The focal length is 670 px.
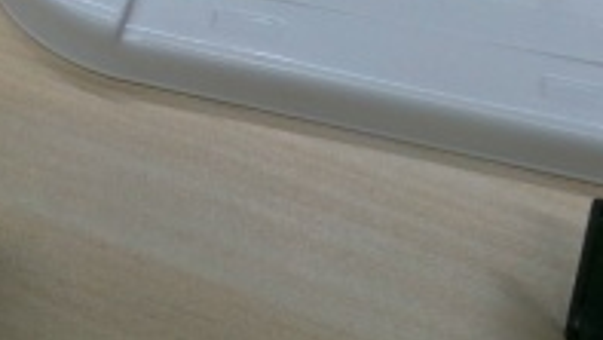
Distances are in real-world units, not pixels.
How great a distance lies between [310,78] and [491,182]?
3.5 cm

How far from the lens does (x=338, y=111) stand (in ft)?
0.38

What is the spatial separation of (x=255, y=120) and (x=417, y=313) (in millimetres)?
41

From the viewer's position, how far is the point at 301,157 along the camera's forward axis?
113mm

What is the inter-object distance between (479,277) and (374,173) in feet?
0.07

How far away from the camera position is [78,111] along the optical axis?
110 mm

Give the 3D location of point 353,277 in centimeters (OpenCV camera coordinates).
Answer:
(0.7, 1.6, 10.4)

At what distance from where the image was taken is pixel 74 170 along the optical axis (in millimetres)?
105

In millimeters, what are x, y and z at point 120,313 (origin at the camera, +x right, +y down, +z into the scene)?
(-27, 21, 96)

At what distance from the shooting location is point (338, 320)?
101 mm

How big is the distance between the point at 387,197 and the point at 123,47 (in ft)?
0.16

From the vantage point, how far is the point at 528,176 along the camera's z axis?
11.8 centimetres

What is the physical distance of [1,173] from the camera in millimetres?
103

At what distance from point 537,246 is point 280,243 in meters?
0.04

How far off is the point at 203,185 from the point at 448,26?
50 mm

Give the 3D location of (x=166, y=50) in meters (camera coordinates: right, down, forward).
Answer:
(-0.022, -0.020, 0.107)

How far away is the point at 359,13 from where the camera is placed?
114 mm

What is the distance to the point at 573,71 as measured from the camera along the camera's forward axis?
0.11 meters
